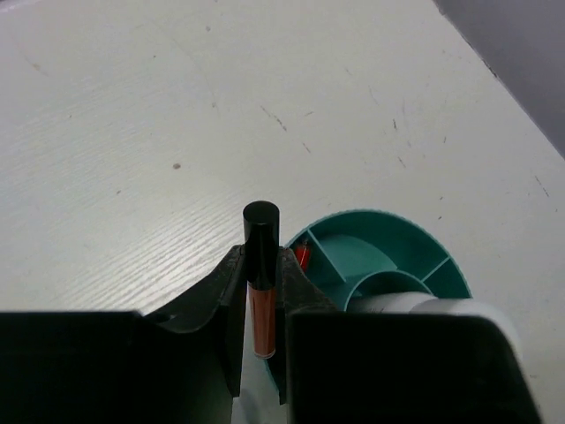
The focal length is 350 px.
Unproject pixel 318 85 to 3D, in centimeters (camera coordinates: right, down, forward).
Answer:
(4.5, -14.0, 37.1)

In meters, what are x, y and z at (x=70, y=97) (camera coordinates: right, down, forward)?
(-0.191, -0.109, 0.318)

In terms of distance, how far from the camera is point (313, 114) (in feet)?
1.183

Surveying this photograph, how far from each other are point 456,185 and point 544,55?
8.16 inches

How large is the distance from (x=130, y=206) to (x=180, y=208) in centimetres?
4.3

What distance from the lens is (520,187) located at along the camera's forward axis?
1.260 ft

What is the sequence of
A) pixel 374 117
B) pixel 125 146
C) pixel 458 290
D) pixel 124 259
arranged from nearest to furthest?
pixel 458 290, pixel 124 259, pixel 125 146, pixel 374 117

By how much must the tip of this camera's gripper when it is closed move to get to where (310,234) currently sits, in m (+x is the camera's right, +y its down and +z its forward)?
(0.028, -0.004, 0.075)

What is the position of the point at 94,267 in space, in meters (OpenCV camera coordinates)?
(-0.150, 0.043, 0.284)

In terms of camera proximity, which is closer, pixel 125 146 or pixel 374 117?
pixel 125 146

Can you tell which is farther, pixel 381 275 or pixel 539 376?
pixel 539 376

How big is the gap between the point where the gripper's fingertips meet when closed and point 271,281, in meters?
0.012

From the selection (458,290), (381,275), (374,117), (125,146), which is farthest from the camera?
(374,117)

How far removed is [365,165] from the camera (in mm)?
356

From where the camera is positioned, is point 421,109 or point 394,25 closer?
point 421,109

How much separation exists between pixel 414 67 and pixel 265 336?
1.202 ft

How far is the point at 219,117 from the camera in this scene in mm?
340

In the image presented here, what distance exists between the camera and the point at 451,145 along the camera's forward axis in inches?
15.05

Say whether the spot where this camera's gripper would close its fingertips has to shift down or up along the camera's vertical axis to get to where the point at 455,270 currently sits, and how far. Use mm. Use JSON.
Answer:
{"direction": "down", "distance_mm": 22}

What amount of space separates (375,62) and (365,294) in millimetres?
289

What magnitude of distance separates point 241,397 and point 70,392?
28.1 cm

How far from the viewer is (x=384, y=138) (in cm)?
36.9

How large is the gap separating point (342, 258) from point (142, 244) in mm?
172

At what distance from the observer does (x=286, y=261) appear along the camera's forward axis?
123 millimetres

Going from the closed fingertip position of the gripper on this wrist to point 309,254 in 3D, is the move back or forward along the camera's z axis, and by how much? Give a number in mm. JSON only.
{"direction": "forward", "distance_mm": 79}

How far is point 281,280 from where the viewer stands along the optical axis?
0.103 m

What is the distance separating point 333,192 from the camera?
34.1 centimetres
